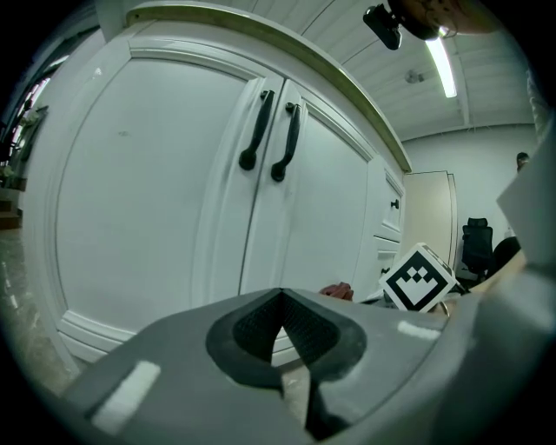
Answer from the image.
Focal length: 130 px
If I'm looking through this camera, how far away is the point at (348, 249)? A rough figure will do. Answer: The distance between the lens and the point at (348, 249) is 23 centimetres.
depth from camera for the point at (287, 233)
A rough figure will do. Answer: The z-distance from the camera to the point at (287, 233) is 16 centimetres.
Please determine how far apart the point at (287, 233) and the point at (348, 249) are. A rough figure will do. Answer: A straight line from the point at (287, 233) to the point at (348, 249) would be 15 centimetres long.
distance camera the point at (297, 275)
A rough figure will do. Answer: In camera coordinates, the point at (297, 275) has a depth of 18 centimetres.
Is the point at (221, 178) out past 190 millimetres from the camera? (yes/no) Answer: No
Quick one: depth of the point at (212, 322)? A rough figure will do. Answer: The point at (212, 322) appears at a camera distance of 5 centimetres.
